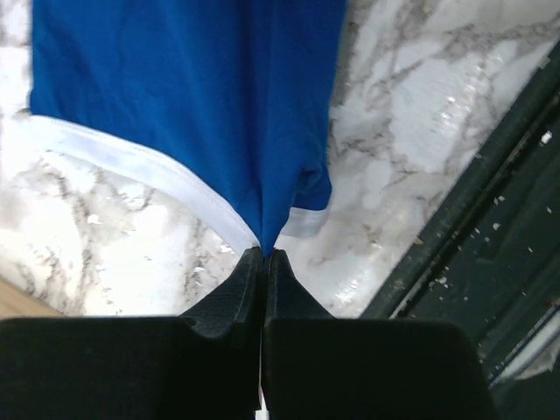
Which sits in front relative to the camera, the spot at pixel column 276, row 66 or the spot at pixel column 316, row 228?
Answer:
The spot at pixel column 276, row 66.
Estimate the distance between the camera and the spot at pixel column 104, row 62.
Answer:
190mm.
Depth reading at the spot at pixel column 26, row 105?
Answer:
212mm.
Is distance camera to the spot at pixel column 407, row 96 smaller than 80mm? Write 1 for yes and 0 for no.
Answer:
0
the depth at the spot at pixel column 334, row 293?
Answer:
204mm.
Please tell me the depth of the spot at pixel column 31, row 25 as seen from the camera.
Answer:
195mm.
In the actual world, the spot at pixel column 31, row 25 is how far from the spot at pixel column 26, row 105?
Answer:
46mm.
